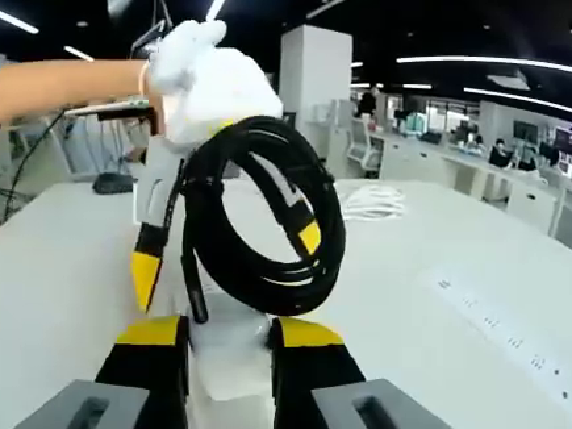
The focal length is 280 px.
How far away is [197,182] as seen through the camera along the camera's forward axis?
0.330ft

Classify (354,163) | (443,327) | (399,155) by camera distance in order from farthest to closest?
(354,163), (399,155), (443,327)

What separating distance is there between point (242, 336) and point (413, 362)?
0.17 meters

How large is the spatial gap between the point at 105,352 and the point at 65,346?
3.6 cm

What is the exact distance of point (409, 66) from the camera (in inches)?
179.08

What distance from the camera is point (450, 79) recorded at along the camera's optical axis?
13.292 ft

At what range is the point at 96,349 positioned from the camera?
158mm

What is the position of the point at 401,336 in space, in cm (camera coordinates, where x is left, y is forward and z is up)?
(-11.0, 22.3, -11.0)

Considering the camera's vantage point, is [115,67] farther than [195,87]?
Yes

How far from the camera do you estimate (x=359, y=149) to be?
3199 millimetres

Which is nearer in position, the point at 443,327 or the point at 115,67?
the point at 115,67

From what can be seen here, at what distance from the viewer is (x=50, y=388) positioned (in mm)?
108

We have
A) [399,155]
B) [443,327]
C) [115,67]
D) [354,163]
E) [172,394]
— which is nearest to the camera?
[172,394]

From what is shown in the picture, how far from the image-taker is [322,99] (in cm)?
441.6

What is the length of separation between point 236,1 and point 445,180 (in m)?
3.91

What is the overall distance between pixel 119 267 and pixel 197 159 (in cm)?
23.4

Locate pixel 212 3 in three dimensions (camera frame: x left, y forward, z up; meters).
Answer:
(0.974, 3.287, 3.276)

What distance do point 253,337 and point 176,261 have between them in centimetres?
23.1

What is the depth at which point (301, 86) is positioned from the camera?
427.6 centimetres

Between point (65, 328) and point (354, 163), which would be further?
point (354, 163)

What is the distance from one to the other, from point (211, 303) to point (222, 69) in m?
0.13

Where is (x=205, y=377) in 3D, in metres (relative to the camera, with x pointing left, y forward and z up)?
(0.031, 0.103, -0.072)

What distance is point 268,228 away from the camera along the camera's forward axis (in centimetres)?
42.9
